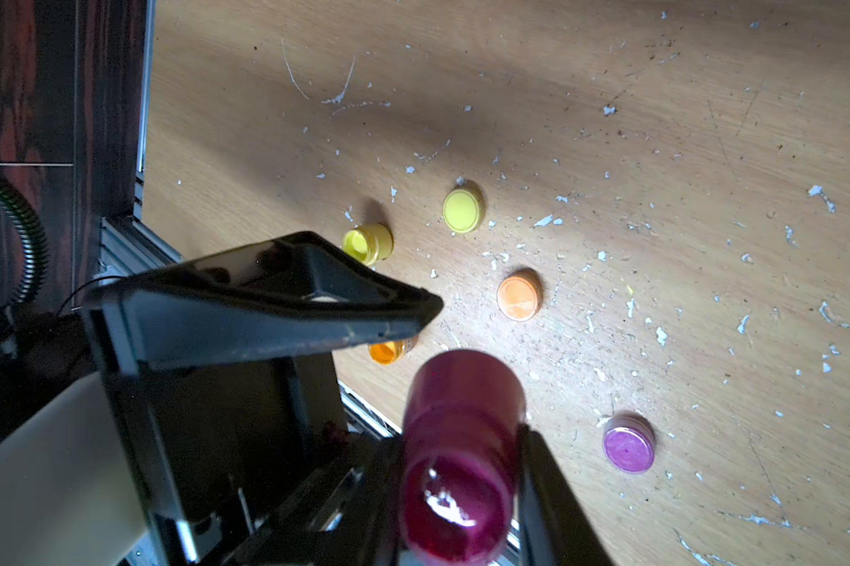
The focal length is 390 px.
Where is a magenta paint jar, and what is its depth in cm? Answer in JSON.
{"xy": [473, 527], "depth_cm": 7.8}
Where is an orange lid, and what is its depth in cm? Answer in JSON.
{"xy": [519, 290], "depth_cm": 28.9}
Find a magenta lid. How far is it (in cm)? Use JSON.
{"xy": [626, 441], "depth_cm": 26.4}
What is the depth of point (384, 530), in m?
0.076
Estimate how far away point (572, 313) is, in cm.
28.1
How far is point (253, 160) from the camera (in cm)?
42.4
